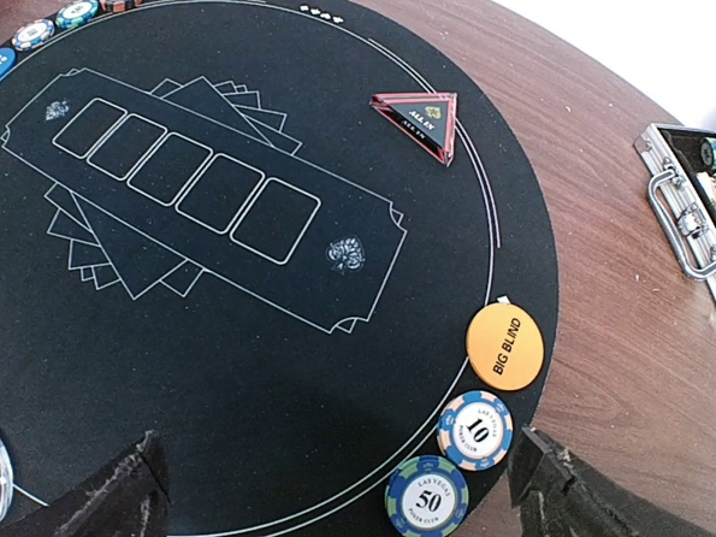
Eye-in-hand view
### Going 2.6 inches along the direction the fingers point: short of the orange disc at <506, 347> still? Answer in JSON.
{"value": true}

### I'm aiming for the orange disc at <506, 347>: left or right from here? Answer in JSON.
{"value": "right"}

